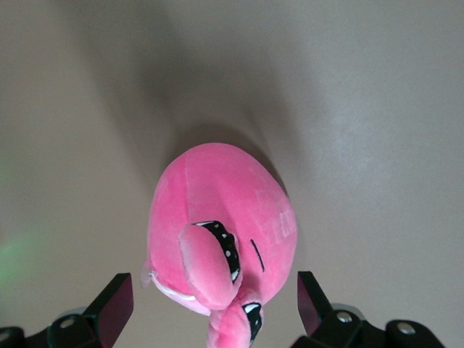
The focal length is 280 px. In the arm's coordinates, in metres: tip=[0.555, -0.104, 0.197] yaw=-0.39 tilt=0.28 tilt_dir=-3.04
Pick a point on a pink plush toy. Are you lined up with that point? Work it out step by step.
Pink plush toy: at (222, 225)
Going straight down, the gripper lands at: (226, 256)
Error right in the picture: about -0.012 m
Error up in the picture: about 0.007 m
Picture right, in the arm's axes = (cos(yaw), sin(yaw)) = (cos(-0.39), sin(-0.39)) = (0.925, -0.380)
Picture up, in the arm's axes = (-sin(yaw), cos(yaw)) = (0.380, 0.925)
Move = error right * picture right + error up * picture up = -0.012 * (0.925, -0.380) + 0.007 * (0.380, 0.925) = (-0.008, 0.011) m
Target = tip + move = (0.555, -0.104) + (-0.008, 0.011) = (0.547, -0.093) m
Distance to move = sqrt((-0.008)^2 + 0.011^2) = 0.014 m
Lined up (within 0.02 m)? 0.014 < 0.02, so yes
